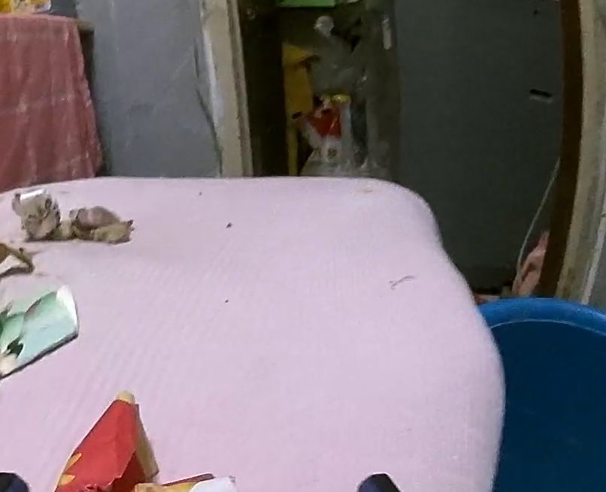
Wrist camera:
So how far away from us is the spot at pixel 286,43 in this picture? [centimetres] 165.8 centimetres
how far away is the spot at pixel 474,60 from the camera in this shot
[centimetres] 106.3 centimetres
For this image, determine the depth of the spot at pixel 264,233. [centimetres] 27.3 centimetres
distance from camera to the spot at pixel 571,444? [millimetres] 389 millimetres
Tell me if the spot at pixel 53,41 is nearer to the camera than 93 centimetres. yes
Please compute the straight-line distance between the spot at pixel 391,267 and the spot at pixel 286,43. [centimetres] 163.9 centimetres
